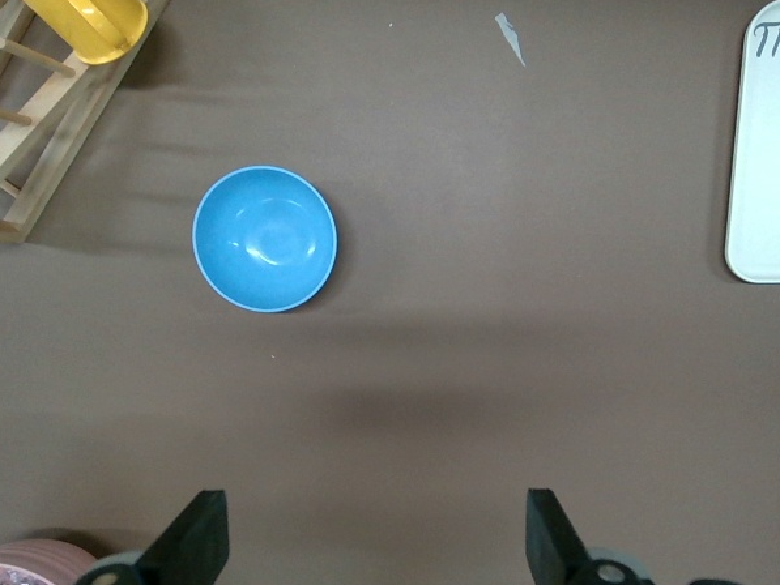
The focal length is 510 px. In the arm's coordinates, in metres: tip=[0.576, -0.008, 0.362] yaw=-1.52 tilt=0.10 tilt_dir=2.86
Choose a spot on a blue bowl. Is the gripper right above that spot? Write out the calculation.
Blue bowl: pixel (265, 230)
Where the gripper would land: (412, 303)
Gap right in the picture: about -0.144 m
Gap up in the picture: about 0.077 m
Picture right, in the arm's axes = (cos(yaw), sin(yaw)) = (cos(-1.52), sin(-1.52)) = (0.051, -0.999)
Picture up, in the arm's axes = (-sin(yaw), cos(yaw)) = (0.999, 0.051)
Move = gap right * picture right + gap up * picture up = -0.144 * (0.051, -0.999) + 0.077 * (0.999, 0.051) = (0.070, 0.148) m
Target = tip + move = (0.576, -0.008) + (0.070, 0.148) = (0.646, 0.140) m
Length of the move = sqrt(0.070^2 + 0.148^2) = 0.164 m
Lined up (within 0.02 m)? 0.164 >= 0.02, so no
